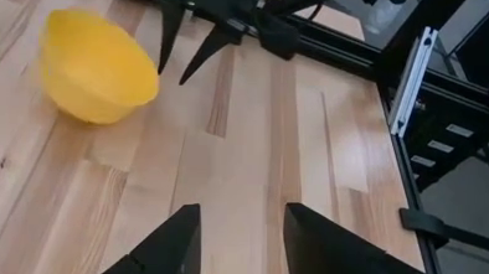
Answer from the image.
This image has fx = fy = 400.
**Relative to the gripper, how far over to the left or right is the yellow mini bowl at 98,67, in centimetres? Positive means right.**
-13.0

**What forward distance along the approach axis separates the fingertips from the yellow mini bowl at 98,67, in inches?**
13.3

